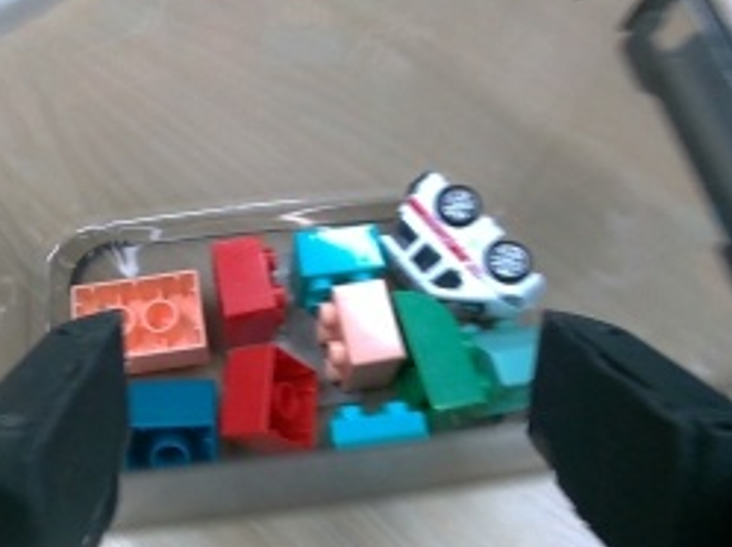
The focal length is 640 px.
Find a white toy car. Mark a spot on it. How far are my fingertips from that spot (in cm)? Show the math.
Where the fingertips would meet: at (325, 346), depth ≈ 11.2 cm
White toy car: at (451, 251), depth ≈ 23.8 cm
Forward = object depth - fingertip depth = 23.8 - 11.2 = 12.6 cm
Right of the fingertips ≈ 5.7 cm
Down from the fingertips ≈ -2.8 cm
Distance = sqrt(forward^2 + right^2 + down^2) = sqrt(12.6^2 + 5.7^2 + (-2.8)^2) = 14.1 cm
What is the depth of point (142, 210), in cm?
28.9
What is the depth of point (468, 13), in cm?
35.1
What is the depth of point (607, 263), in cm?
22.5
